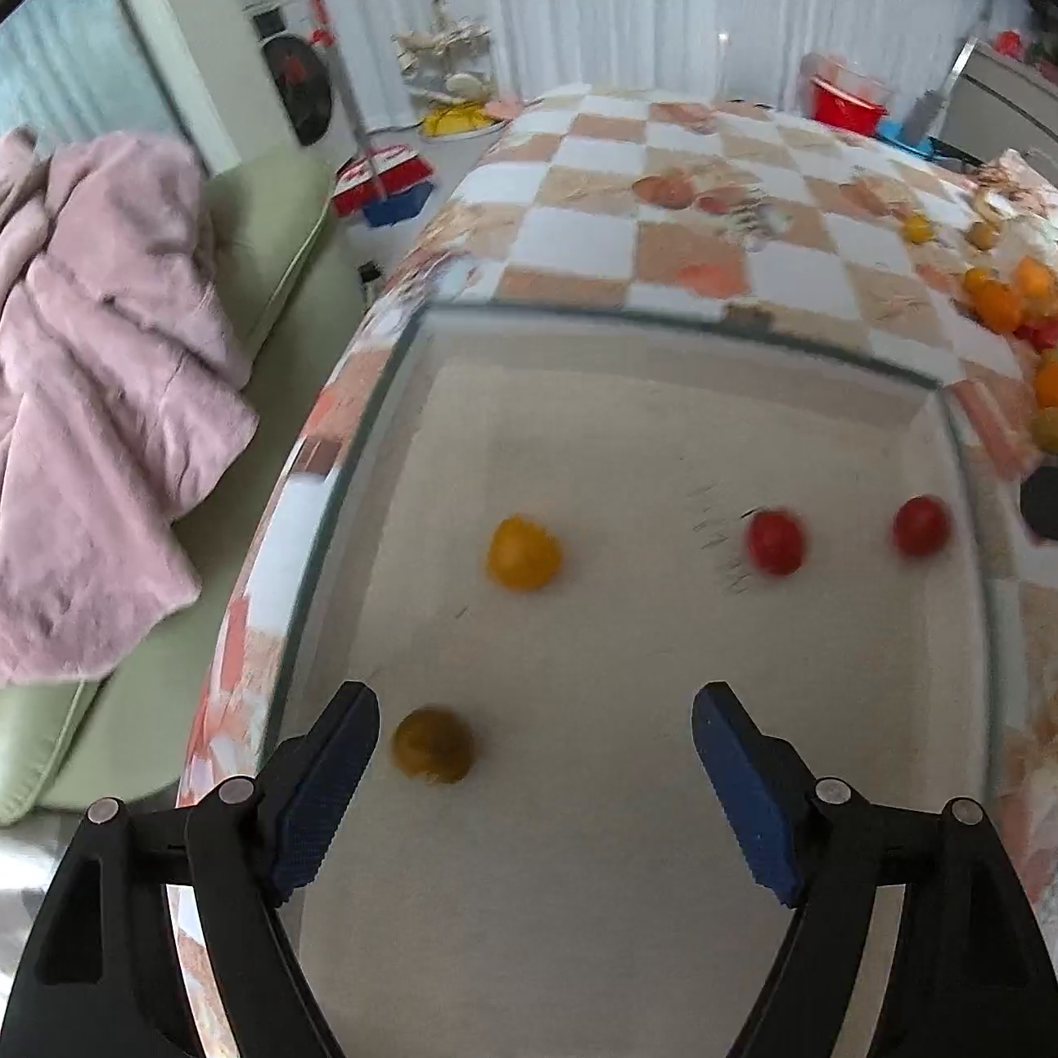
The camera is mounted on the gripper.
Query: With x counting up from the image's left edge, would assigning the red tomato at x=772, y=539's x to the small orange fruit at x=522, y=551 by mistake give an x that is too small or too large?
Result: Too large.
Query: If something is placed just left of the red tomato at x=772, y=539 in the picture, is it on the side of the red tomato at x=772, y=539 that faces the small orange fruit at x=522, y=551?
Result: Yes.
